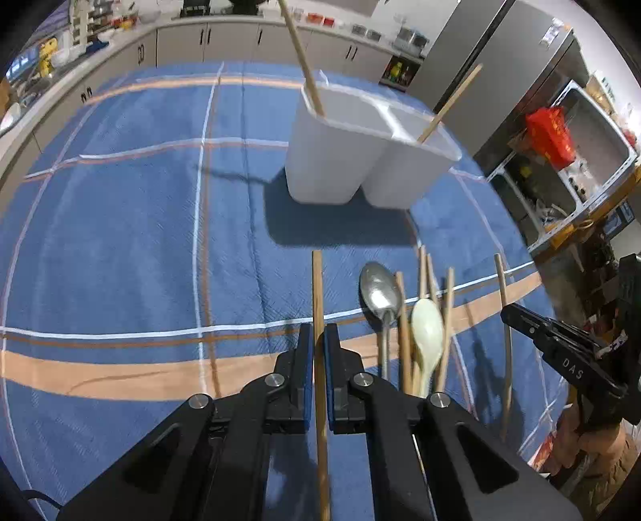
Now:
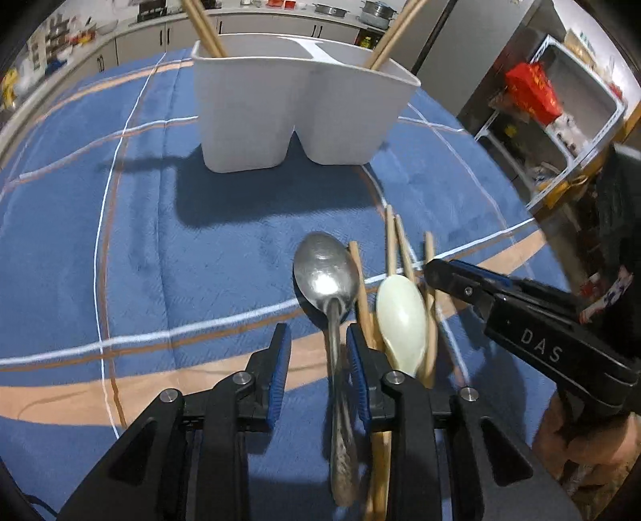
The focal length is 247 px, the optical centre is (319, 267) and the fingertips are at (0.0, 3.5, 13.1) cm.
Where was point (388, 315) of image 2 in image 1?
[419, 326]
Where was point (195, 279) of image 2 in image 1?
[286, 285]
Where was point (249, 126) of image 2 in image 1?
[337, 176]
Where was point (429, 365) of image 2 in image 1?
[443, 366]
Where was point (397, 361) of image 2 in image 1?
[423, 360]
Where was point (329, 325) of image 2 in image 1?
[383, 329]
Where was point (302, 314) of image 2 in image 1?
[364, 320]
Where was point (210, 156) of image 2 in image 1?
[294, 188]
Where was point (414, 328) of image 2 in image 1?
[435, 338]
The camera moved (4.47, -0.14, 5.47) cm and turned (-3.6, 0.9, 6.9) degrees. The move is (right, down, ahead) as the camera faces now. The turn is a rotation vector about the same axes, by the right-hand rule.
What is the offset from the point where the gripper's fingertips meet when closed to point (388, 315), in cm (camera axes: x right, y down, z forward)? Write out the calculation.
Same point in image 1: (419, 326)
Lens distortion: too large to triangulate
Depth ≈ 13.8 cm
Right of the camera ≈ 4.0 cm
Down from the camera ≈ 2.8 cm
From the fingertips = (right, down, depth) − fingertips = (4.0, 2.8, 13.8) − (0.0, 3.5, 13.1) = (4.0, -0.7, 0.7) cm
Between the fingers? maybe
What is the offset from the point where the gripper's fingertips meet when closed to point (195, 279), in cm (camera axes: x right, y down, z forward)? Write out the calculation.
Same point in image 1: (286, 285)
Lens distortion: too large to triangulate
Depth ≈ 12.7 cm
Right of the camera ≈ -7.0 cm
Down from the camera ≈ 0.7 cm
From the fingertips = (right, down, depth) − fingertips = (-7.0, 0.7, 12.7) − (0.0, 3.5, 13.1) = (-7.0, -2.8, -0.4) cm
Between the fingers? no
